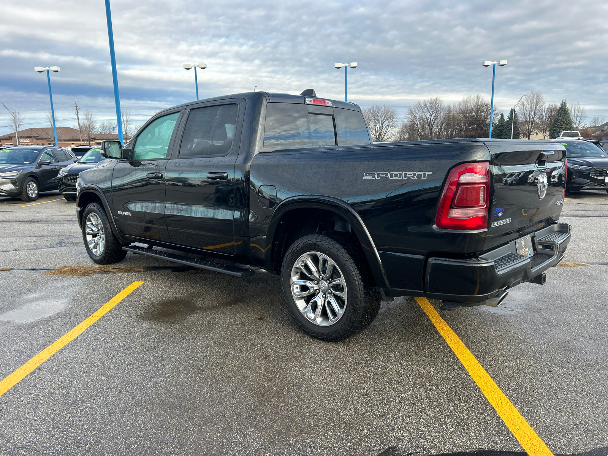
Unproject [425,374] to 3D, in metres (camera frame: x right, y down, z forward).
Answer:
(0.81, 0.97, 2.82)

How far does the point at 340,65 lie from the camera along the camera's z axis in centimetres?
2892

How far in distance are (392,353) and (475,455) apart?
108 cm

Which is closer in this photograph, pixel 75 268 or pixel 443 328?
pixel 443 328

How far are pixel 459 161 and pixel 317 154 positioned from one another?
3.49 feet

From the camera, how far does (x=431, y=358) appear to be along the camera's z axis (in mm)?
3020

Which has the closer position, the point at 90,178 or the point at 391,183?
the point at 391,183

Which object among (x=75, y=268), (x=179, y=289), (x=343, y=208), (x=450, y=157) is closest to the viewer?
(x=450, y=157)

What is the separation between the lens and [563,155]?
3459 millimetres

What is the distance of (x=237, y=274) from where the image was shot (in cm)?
371

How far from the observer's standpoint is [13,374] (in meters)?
2.86

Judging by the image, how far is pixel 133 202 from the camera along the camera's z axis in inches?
187

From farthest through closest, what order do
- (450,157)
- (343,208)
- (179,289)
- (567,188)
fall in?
1. (567,188)
2. (179,289)
3. (343,208)
4. (450,157)

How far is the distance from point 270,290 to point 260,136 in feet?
5.59

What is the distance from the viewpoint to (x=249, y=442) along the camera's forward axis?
2.17 metres

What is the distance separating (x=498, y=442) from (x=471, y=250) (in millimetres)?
1024

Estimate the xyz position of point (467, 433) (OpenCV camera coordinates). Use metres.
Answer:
(0.86, 1.07, 2.21)

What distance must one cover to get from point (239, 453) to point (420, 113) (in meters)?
64.6

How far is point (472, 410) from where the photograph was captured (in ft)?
7.92

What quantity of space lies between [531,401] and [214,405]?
1866 mm

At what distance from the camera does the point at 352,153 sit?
2.93 metres

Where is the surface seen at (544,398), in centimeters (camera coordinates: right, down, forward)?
(142, 101, 250)

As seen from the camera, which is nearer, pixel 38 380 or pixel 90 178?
pixel 38 380
